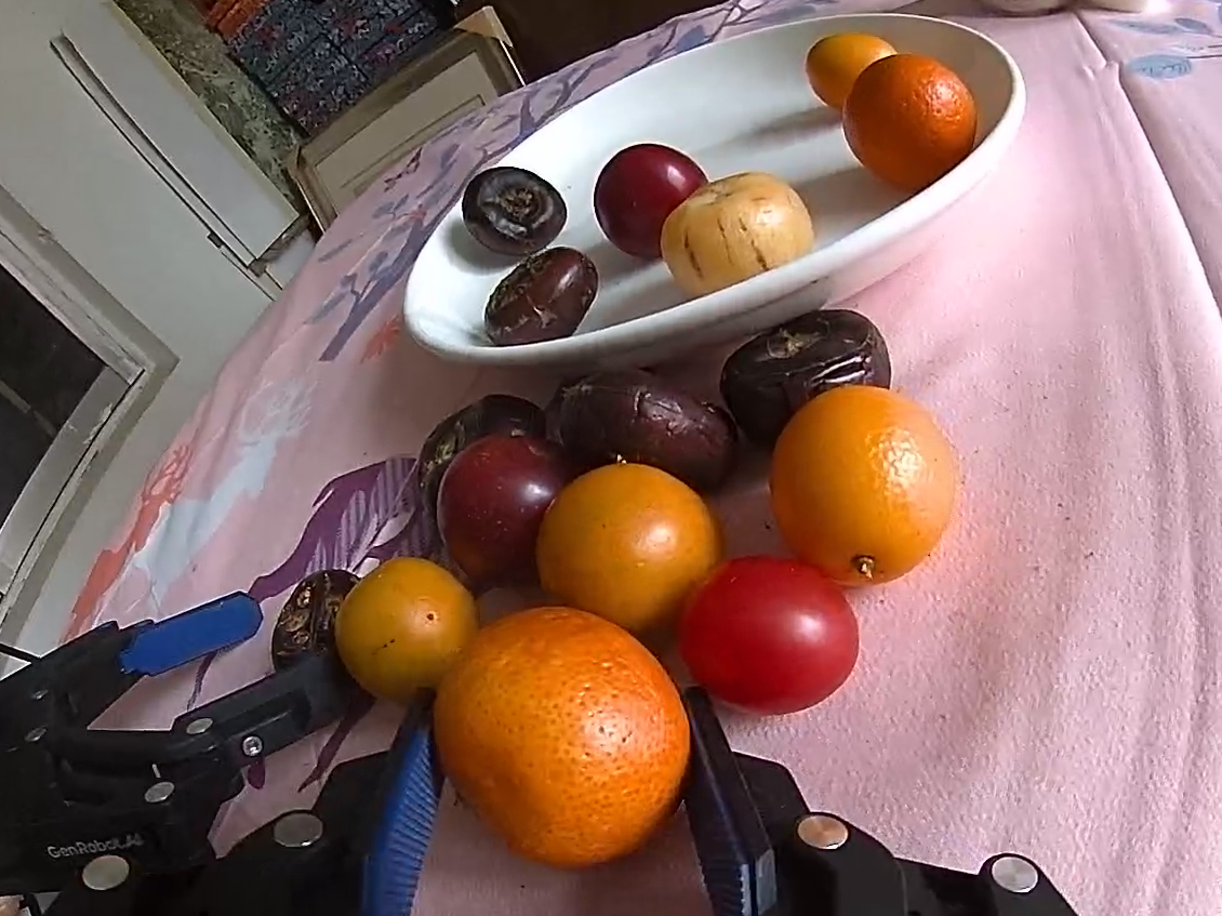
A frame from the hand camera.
Would the yellow fruit @ <406, 622> need a longer hook than the orange @ <561, 729> to pull it in to the camera? -> Yes
If a fog effect that thickens with distance were added to this image, which of the yellow fruit @ <406, 622> or the orange @ <561, 729> would look more washed out? -> The yellow fruit
Suppose I mirror this picture across its vertical axis. Would the yellow fruit @ <406, 622> then appear on the right or left? -> Right
